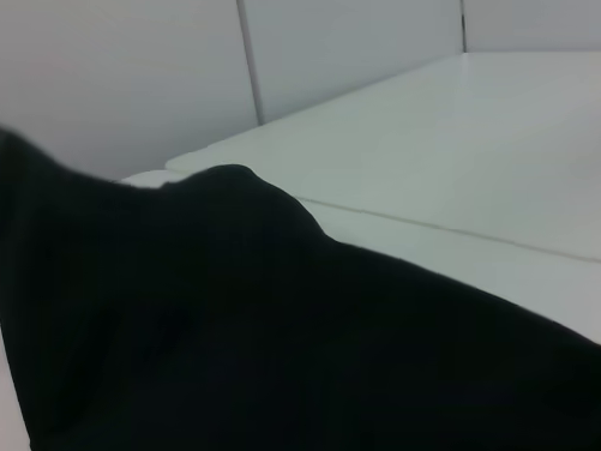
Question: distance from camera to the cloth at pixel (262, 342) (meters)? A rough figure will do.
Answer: Somewhere near 0.39 m.

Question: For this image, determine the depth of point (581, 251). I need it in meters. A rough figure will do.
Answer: Roughly 0.46 m from the viewpoint.

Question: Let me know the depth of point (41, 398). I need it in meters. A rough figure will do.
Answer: 0.38 m, roughly.

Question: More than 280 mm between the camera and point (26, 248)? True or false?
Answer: True

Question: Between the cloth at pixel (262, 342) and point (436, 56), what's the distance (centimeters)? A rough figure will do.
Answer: About 88 cm, straight-line.

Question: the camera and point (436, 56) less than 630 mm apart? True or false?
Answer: False

